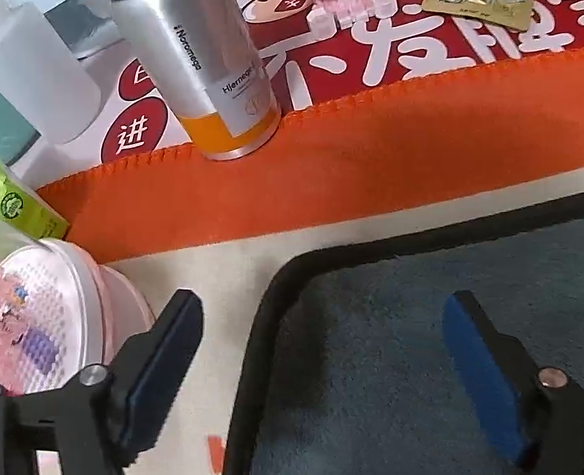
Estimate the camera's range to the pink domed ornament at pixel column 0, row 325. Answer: Maybe 11.2 cm.
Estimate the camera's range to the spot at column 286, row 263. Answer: Maybe 16.0 cm.
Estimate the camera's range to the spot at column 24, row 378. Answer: Maybe 12.6 cm.
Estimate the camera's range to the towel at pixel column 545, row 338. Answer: Maybe 11.7 cm.
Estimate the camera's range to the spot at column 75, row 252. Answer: Maybe 15.4 cm.
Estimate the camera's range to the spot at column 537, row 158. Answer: Maybe 15.3 cm.
